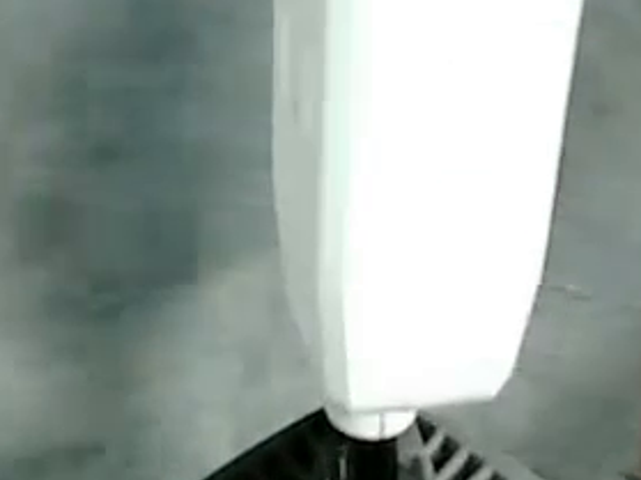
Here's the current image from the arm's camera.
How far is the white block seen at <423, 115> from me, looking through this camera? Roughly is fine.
about 9cm
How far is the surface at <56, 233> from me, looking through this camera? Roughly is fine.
about 16cm
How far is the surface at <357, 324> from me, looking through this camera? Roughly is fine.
about 10cm
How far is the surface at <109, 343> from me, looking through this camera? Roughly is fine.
about 17cm
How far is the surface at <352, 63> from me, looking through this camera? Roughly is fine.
about 9cm
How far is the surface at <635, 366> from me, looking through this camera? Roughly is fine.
about 19cm
